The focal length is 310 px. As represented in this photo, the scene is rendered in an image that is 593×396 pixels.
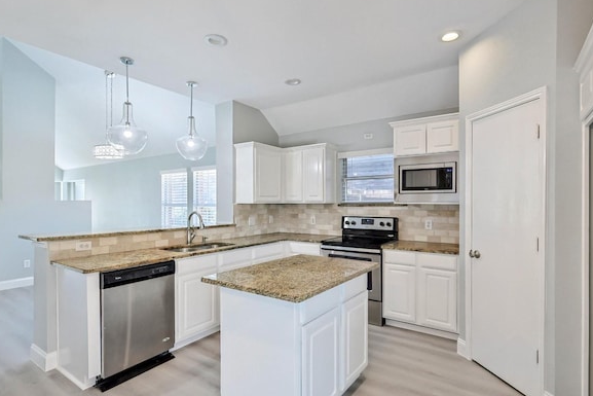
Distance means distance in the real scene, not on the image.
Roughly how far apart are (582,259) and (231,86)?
364 cm

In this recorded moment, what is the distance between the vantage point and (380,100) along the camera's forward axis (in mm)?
3967

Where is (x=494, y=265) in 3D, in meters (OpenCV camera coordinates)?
(1.59, 0.55, 2.43)

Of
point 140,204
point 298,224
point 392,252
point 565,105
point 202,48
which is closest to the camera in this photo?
point 565,105

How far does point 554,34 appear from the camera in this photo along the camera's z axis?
200cm

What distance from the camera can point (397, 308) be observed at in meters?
3.37

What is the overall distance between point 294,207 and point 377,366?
2835 mm

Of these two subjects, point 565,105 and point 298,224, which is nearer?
point 565,105

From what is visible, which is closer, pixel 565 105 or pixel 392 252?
pixel 565 105

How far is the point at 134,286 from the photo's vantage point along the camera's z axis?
2534 mm

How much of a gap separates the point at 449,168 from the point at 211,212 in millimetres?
4813

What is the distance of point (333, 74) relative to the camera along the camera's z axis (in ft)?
11.3

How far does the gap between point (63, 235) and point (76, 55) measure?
166cm

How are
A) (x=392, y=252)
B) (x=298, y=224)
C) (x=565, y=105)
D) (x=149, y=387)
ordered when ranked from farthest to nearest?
(x=298, y=224) → (x=392, y=252) → (x=149, y=387) → (x=565, y=105)

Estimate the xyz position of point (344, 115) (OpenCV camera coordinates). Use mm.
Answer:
(695, -1177, 4425)

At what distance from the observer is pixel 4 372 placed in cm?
253

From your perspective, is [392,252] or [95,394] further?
[392,252]

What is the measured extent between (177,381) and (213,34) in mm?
2834

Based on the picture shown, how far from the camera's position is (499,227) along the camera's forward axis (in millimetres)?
2393

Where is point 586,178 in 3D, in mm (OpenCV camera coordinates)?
(1778, -119, 1861)

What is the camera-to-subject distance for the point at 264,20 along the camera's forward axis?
2414mm

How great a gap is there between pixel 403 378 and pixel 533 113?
2197 millimetres

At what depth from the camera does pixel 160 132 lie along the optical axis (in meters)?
6.48
